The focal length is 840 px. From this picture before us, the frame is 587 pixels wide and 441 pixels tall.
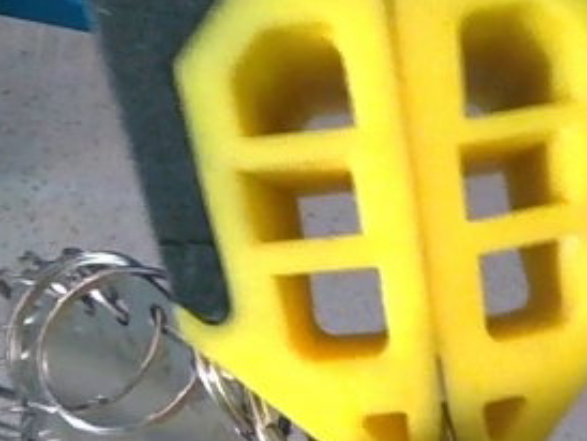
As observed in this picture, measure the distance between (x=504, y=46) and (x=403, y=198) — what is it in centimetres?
1.8

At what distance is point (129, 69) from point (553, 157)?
0.04 meters

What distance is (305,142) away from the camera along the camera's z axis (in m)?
0.08

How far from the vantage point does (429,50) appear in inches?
2.94

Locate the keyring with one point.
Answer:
[91, 337]

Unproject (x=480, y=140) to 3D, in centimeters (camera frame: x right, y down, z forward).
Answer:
(1.8, -0.7, 7.7)

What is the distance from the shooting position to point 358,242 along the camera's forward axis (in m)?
0.08

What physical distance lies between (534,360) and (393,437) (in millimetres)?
17

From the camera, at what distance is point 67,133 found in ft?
1.69

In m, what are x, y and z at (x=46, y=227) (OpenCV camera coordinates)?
(-0.124, 0.004, 0.443)

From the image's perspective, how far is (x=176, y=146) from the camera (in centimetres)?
7.9

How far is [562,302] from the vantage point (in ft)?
0.28

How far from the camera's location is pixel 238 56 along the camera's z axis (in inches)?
2.97

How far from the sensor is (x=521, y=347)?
0.275ft
